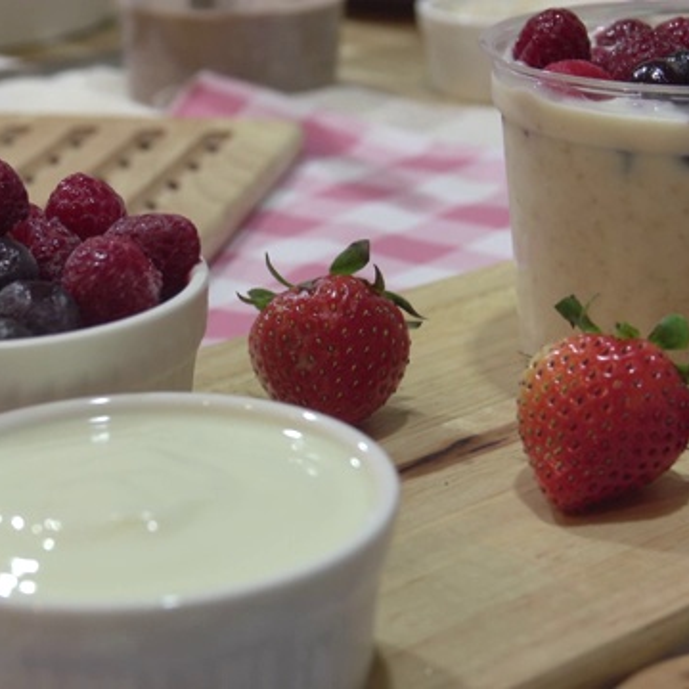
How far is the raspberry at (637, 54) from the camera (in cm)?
59.0
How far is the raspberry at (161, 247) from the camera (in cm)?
53.7
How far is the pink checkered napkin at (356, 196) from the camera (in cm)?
79.7
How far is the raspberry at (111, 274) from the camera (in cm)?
51.4
